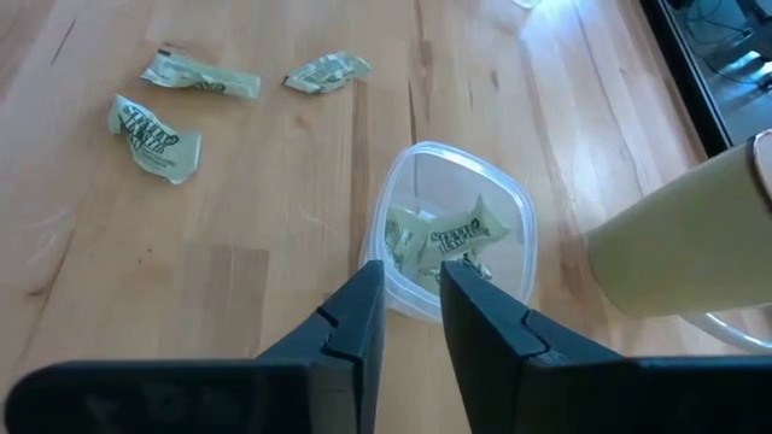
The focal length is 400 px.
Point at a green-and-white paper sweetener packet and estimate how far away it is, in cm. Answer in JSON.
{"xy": [164, 148], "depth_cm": 20.3}
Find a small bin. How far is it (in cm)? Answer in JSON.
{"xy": [438, 179], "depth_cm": 22.7}
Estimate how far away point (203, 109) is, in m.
0.229
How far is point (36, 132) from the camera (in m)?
0.191
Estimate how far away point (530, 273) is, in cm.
19.3
